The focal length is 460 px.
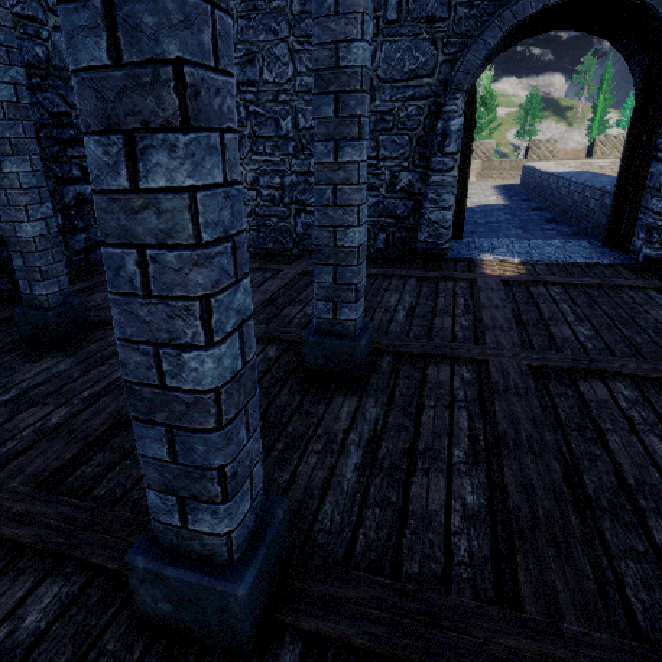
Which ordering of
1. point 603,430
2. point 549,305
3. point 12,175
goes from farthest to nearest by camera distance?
point 549,305 > point 12,175 > point 603,430

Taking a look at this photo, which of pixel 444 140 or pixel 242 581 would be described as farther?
pixel 444 140

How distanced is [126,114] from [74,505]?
222 centimetres

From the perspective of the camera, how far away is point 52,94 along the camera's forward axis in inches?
279

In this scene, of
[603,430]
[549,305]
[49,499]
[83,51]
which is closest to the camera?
[83,51]

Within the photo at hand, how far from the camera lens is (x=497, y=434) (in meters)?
3.31

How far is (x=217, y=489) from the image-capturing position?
159cm

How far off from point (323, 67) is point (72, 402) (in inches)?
126

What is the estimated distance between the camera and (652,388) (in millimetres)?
4013

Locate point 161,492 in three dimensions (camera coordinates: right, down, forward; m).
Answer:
(-0.64, 0.60, 1.65)

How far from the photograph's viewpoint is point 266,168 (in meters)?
8.64

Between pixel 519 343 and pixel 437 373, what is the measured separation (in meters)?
1.11

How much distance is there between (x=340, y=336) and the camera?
13.0 ft

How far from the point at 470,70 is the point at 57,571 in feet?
26.5

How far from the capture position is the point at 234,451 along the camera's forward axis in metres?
1.60

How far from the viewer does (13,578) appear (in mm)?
2038

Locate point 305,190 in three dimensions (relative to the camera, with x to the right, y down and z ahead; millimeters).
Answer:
(-511, -2598, 8622)

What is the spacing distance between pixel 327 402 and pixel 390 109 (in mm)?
6005

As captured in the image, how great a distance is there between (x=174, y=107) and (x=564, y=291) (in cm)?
646

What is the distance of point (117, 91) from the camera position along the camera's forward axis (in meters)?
1.17

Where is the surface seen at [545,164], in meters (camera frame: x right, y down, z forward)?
(8.59, -6.77, 20.13)

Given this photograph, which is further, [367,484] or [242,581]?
[367,484]

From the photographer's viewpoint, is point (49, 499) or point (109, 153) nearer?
point (109, 153)
